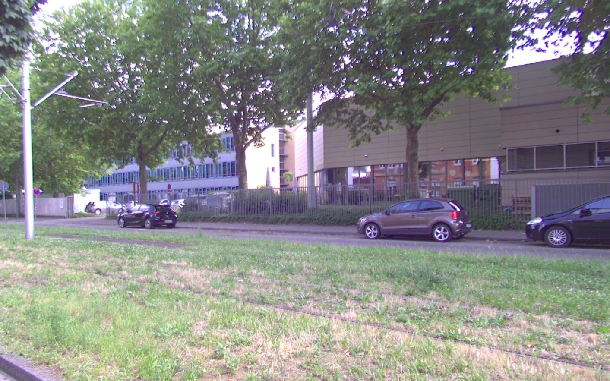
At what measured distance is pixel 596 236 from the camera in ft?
40.5

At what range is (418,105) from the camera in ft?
52.4

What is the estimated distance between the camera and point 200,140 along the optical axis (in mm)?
30134

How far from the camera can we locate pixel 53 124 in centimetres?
2999

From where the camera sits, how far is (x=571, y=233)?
12.7 m

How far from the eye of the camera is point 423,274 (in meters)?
7.21

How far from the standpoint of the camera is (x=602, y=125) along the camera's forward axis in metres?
18.7

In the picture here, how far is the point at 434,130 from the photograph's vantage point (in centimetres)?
2697

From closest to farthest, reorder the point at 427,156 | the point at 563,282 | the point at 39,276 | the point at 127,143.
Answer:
the point at 563,282
the point at 39,276
the point at 427,156
the point at 127,143

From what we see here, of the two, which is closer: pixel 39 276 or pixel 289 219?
pixel 39 276

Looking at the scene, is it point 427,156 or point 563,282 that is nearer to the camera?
point 563,282

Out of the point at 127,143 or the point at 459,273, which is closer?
the point at 459,273

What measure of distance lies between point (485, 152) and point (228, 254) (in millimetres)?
19125

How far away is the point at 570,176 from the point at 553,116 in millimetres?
2578

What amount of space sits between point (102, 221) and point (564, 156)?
3245 cm

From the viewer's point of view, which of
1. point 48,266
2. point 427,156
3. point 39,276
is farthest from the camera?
point 427,156

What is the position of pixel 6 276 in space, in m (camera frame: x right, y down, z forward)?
(-5.57, 1.57, 7.47)

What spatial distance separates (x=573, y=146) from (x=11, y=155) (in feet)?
141

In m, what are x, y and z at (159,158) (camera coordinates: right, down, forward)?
(-12.77, -2.72, 36.49)

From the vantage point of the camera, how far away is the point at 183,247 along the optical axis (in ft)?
42.0

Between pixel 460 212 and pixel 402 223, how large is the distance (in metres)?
1.87

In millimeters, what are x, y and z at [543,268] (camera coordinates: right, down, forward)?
(4447, 1434, 8599)

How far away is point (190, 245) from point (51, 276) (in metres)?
6.00
